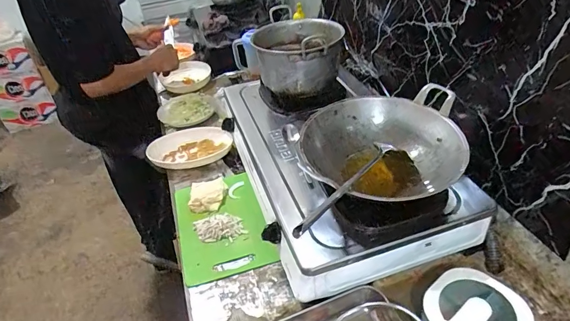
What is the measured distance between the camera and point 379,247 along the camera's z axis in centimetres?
64.4

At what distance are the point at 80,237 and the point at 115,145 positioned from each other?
0.961 m

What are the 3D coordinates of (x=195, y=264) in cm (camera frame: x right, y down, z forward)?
(-18.4, 21.5, 78.5)

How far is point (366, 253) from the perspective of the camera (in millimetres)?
641

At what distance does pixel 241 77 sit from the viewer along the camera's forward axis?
1.473 m

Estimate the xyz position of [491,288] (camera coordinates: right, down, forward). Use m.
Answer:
(0.332, 0.206, 0.613)

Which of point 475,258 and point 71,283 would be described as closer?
point 475,258

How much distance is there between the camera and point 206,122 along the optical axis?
48.50 inches

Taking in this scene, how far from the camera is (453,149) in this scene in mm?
684

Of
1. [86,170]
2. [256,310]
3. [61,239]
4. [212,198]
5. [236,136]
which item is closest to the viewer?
[256,310]

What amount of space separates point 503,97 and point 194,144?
2.653 feet

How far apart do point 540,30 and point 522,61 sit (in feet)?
0.191

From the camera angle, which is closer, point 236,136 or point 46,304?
point 236,136

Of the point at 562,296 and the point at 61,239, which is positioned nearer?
the point at 562,296

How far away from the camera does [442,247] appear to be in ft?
2.303

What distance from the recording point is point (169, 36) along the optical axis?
144.2 cm

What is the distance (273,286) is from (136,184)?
3.363 feet

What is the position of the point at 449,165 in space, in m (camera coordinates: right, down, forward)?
(0.288, 0.009, 0.666)

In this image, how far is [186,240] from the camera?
84.8 cm

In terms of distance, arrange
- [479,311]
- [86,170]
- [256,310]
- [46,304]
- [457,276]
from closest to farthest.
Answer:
[479,311], [457,276], [256,310], [46,304], [86,170]

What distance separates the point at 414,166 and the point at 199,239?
481 mm

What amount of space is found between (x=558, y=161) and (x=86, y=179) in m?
2.530

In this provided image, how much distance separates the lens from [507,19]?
61.4cm
